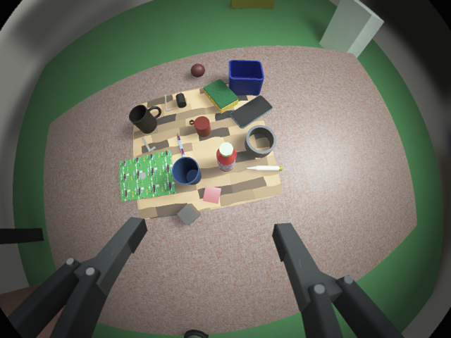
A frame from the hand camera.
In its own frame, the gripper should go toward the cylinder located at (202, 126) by 2.3 in to the left and 1.5 in up.
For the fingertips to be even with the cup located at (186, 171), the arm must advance 15.1 in.
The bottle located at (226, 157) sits 11.6 in from the gripper's fingertips.
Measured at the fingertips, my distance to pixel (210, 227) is 16.0 in.
